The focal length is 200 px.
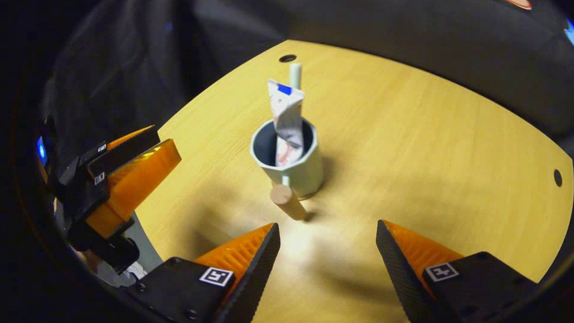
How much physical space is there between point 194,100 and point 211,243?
22.43 inches

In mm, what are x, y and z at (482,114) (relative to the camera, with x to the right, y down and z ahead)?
(554, -144, 322)

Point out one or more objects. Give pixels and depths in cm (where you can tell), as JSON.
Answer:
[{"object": "pale green ceramic cup", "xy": [306, 175]}, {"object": "yellow wood-grain tabletop", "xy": [422, 154], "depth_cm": 33.5}]

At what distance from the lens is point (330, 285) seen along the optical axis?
0.27 metres

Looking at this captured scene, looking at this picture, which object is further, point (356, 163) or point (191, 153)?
point (191, 153)

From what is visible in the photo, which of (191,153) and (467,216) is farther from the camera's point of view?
(191,153)

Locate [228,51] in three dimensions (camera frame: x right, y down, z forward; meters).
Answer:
(-0.275, -0.507, 0.666)

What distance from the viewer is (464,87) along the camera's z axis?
34.6 cm

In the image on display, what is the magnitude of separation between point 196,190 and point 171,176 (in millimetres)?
125

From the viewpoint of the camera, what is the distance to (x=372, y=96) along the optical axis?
453 mm

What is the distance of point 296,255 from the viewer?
310 mm

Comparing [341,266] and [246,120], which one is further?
[246,120]

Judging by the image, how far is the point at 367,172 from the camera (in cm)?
35.3

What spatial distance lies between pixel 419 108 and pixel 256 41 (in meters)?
0.63

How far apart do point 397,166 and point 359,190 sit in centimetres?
9.8

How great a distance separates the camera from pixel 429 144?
1.116ft

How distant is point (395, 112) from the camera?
1.341ft

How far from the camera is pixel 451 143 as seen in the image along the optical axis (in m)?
0.32
